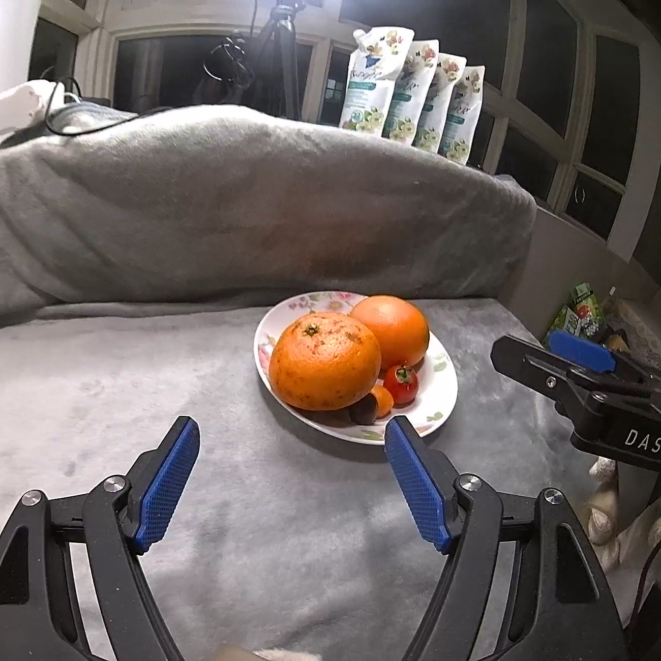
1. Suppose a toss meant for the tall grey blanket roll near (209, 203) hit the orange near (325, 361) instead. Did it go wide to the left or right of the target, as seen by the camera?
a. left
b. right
b. right
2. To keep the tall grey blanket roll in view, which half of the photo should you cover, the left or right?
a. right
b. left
a. right
